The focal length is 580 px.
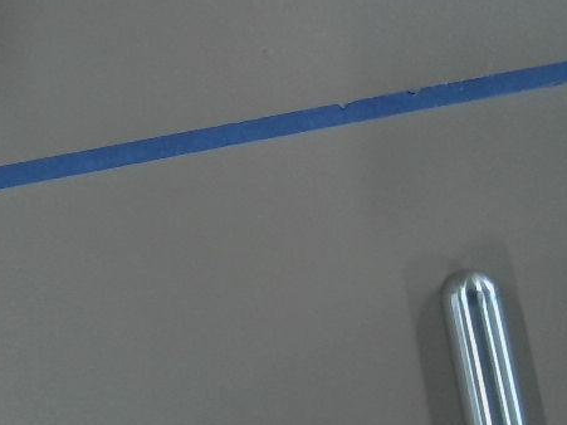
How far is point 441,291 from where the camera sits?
10.10 inches

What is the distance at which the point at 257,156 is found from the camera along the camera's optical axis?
0.841ft

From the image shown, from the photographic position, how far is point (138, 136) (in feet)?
0.837

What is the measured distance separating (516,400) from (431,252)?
0.070 m

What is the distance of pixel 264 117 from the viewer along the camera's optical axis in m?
0.257

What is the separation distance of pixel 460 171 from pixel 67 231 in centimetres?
17.4

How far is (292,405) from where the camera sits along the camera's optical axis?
0.257 meters

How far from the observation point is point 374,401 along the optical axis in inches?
10.14

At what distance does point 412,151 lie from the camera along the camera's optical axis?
0.847 feet

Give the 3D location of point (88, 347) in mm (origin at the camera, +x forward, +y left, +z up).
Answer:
(255, 84, -58)

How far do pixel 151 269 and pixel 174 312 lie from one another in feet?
0.069

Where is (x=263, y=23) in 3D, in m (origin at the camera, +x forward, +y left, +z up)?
(0.257, 0.009, 0.084)

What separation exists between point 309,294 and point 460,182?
83mm

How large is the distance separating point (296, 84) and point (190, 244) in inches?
3.31

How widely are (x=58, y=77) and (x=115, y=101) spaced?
27 mm

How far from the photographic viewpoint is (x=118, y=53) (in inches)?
10.03

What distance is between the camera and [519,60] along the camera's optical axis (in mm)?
259

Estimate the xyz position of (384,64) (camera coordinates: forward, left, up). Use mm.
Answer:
(258, -45, 66)
